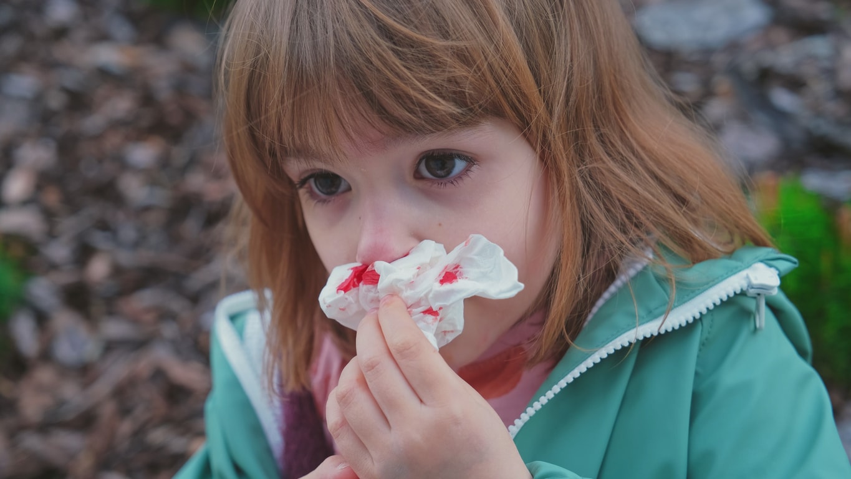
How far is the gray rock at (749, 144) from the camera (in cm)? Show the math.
Endpoints: (722, 129), (776, 157)
Physical size ≈ 27.7 cm
Apparent size = sqrt((776 - 722)^2 + (157 - 129)^2) = 61 px
Focal length ≈ 680 px
Distance from the camera = focal length * physical size / apparent size = 680 * 27.7 / 61 = 308.8 cm
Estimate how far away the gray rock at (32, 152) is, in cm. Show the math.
Endpoints: (13, 154), (57, 154)
Physical size ≈ 23.5 cm
Apparent size = 57 - 13 = 44 px
Distance from the camera = focal length * physical size / apparent size = 680 * 23.5 / 44 = 363.2 cm
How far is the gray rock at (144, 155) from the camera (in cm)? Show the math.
Endpoints: (123, 153), (161, 153)
Physical size ≈ 20.8 cm
Apparent size = 161 - 123 = 38 px
Distance from the camera = focal length * physical size / apparent size = 680 * 20.8 / 38 = 372.2 cm
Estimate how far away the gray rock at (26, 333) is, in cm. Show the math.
Endpoints: (19, 308), (32, 359)
Physical size ≈ 22.7 cm
Apparent size = sqrt((32 - 19)^2 + (359 - 308)^2) = 53 px
Distance from the camera = focal length * physical size / apparent size = 680 * 22.7 / 53 = 291.2 cm
